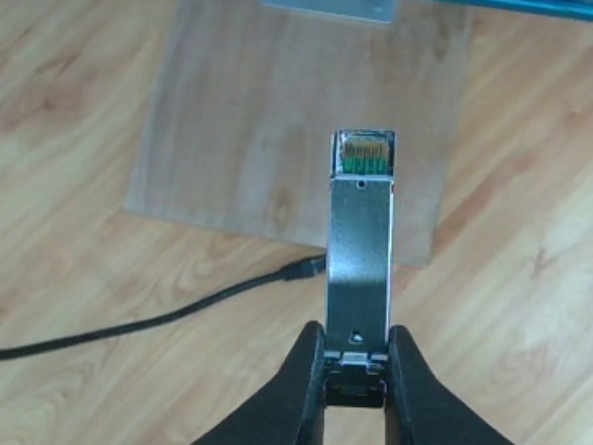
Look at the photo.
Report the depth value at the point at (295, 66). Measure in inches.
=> about 18.7 in
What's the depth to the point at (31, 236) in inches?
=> about 19.4 in
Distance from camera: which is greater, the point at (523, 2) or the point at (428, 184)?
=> the point at (428, 184)
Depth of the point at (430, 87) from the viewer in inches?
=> about 18.1 in
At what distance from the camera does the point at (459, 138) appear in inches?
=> about 18.2 in
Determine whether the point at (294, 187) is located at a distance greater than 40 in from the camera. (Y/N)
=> N
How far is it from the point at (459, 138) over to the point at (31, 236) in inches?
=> about 12.7 in
